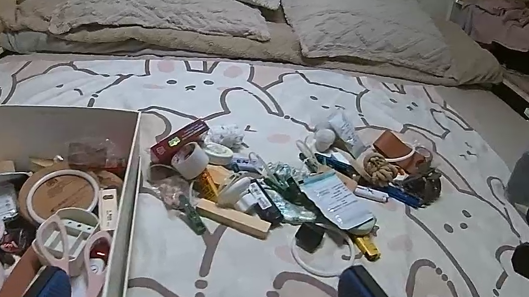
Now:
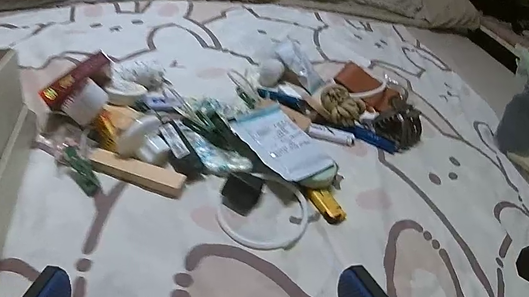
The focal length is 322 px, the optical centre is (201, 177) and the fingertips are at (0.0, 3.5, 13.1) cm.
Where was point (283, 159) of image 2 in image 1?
[338, 213]
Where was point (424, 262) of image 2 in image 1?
[435, 290]
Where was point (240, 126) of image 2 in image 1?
[307, 187]
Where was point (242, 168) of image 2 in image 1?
[309, 219]
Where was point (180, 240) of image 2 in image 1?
[268, 269]
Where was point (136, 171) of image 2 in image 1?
[234, 218]
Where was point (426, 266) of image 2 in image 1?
[436, 293]
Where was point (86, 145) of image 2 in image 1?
[191, 195]
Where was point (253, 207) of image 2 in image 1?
[317, 247]
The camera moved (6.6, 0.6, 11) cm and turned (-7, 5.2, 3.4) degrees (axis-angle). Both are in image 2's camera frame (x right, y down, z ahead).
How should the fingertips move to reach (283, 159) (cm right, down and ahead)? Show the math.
Match in image 1: (338, 213)
Lens distortion: too large to triangulate
Depth by eye ≈ 29.2 cm
Right of the camera ≈ 7.6 cm
Down from the camera ≈ -1.7 cm
Offset = (right, down, depth) − fingertips = (7.6, -1.7, 29.2) − (0.0, 3.5, 13.1) = (7.6, -5.2, 16.1) cm
Is that point where the fingertips would close? no
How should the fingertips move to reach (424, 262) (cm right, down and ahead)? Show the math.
Match in image 1: (435, 290)
Lens distortion: too large to triangulate
Depth by eye ≈ 24.1 cm
Right of the camera ≈ 20.9 cm
Down from the camera ≈ 7.9 cm
Offset = (right, down, depth) − fingertips = (20.9, 7.9, 24.1) − (0.0, 3.5, 13.1) = (20.9, 4.4, 11.0) cm
Is that point where the fingertips would close? no
